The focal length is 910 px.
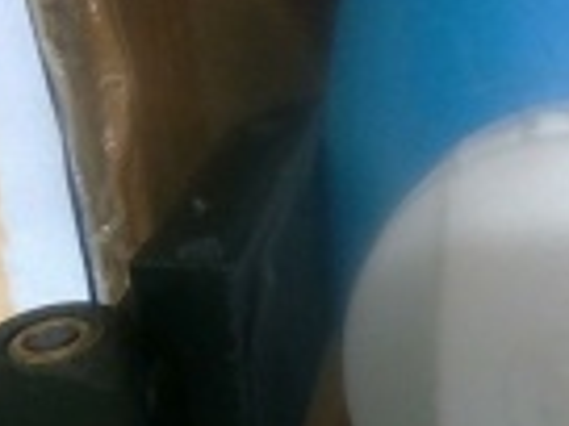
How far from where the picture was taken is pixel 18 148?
30.0cm

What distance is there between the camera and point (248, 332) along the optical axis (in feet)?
0.246

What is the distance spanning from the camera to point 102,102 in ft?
0.277

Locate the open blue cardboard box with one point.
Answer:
(119, 14)

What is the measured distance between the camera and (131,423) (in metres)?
0.067

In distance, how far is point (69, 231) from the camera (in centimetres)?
30.3

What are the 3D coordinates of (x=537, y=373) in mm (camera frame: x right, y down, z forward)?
(18, 11, 62)

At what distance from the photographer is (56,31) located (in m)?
0.082

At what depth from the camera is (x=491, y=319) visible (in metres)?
0.062

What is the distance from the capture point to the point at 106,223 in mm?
87
